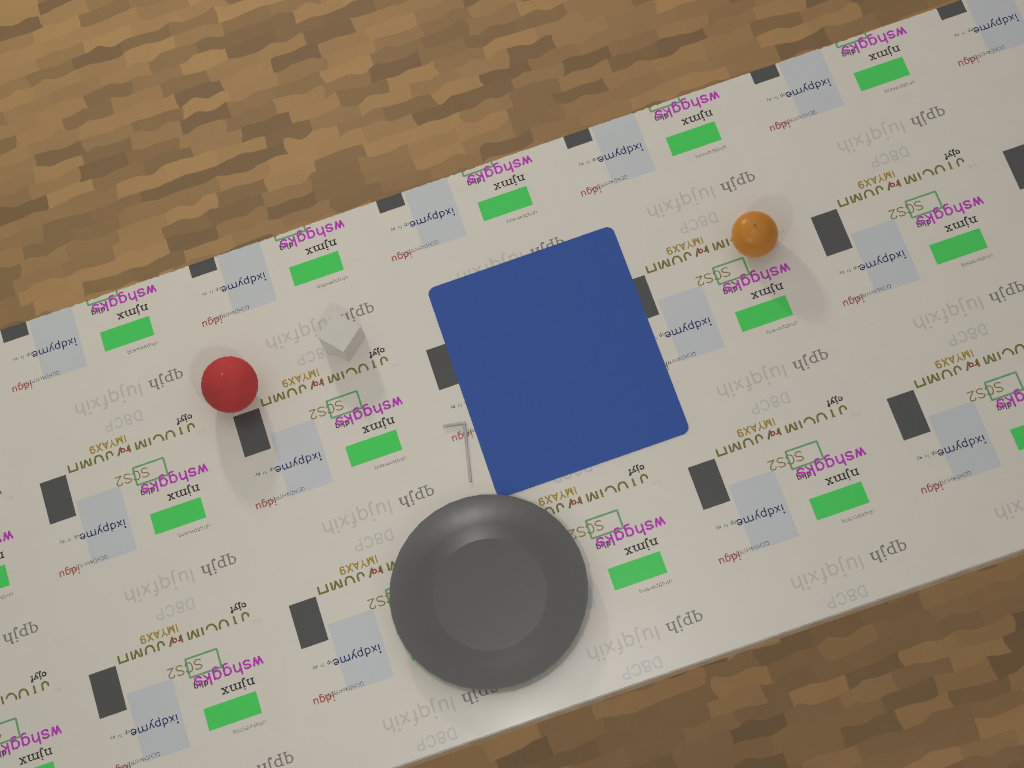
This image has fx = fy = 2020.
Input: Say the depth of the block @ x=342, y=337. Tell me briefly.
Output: About 2.80 m from the camera.
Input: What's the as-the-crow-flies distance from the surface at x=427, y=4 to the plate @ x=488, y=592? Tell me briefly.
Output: Somewhere around 1.67 m.
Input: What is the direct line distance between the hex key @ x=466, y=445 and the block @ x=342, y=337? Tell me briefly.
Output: About 0.23 m, straight-line.
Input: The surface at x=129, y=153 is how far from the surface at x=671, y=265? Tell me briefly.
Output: Just about 1.52 m.
